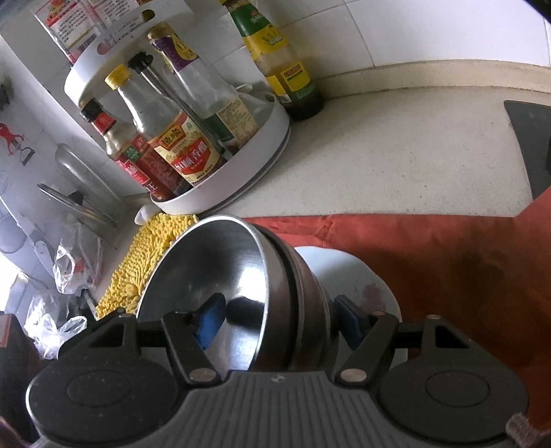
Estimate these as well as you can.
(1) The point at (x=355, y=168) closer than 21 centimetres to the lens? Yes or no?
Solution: No.
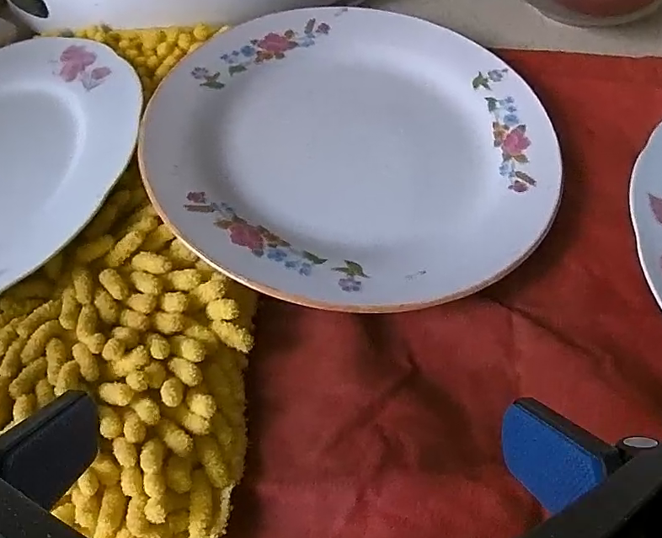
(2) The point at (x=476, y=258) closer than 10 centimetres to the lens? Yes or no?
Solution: No.
